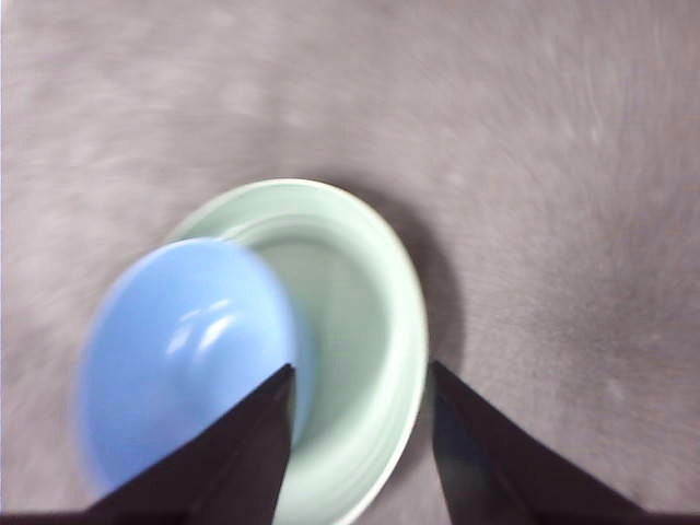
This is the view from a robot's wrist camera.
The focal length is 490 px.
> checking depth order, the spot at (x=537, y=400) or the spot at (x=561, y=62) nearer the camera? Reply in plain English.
Closer: the spot at (x=537, y=400)
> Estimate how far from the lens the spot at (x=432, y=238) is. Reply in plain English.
0.260 m, roughly.
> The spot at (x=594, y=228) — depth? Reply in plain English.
About 0.225 m from the camera.
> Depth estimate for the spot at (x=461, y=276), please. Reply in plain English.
Around 0.246 m.
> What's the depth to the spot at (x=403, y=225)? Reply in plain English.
0.270 m, roughly.
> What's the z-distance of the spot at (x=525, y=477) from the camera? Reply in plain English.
I'd say 0.073 m.
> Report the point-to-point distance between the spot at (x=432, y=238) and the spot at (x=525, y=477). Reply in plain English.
Close to 0.192 m.
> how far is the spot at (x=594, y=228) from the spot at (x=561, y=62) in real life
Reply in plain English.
About 0.092 m, straight-line.
